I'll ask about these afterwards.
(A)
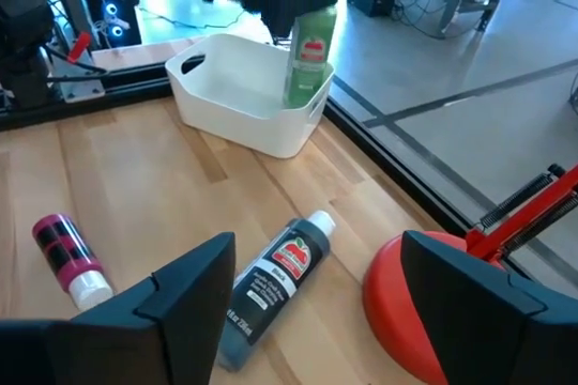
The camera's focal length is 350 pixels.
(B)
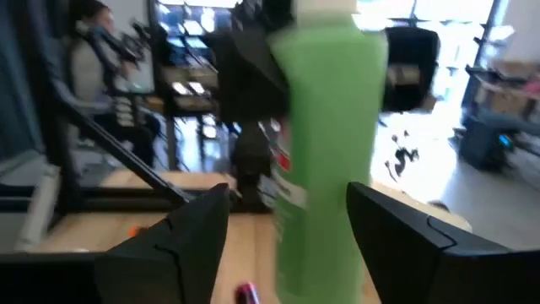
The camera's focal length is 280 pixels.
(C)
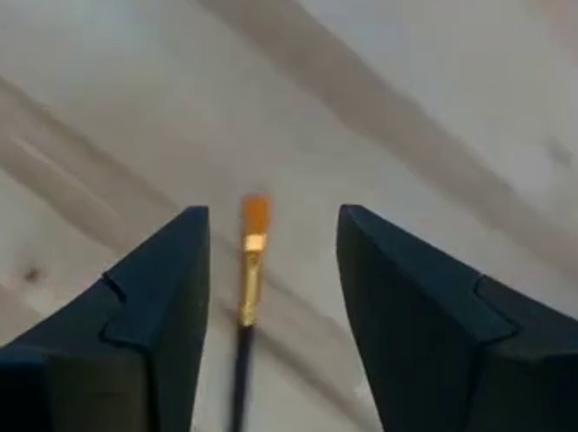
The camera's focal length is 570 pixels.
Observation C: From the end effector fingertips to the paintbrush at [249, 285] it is 0.080 m.
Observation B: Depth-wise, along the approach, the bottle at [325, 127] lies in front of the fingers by 0.011 m.
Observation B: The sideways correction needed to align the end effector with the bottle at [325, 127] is 0.012 m to the right.
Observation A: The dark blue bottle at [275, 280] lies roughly 0.182 m from the fingertips.
